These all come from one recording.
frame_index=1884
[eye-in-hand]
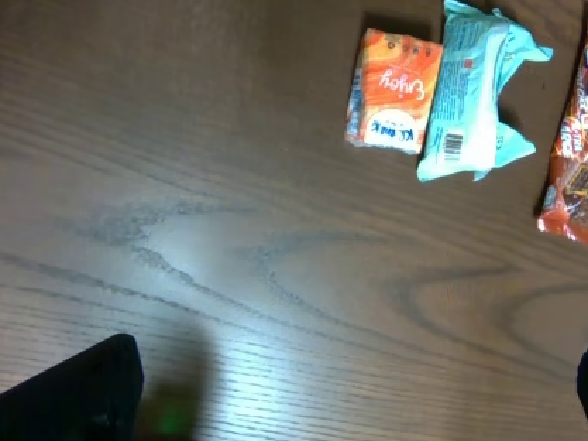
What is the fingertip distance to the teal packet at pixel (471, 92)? approx. 0.250 m
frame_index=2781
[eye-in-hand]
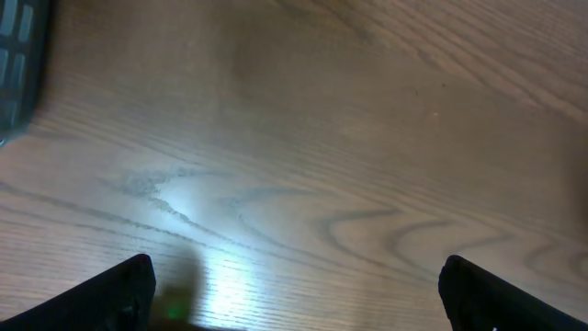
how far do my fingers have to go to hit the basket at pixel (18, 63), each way left: 0.213 m, then up: 0.043 m, then forward: 0.167 m
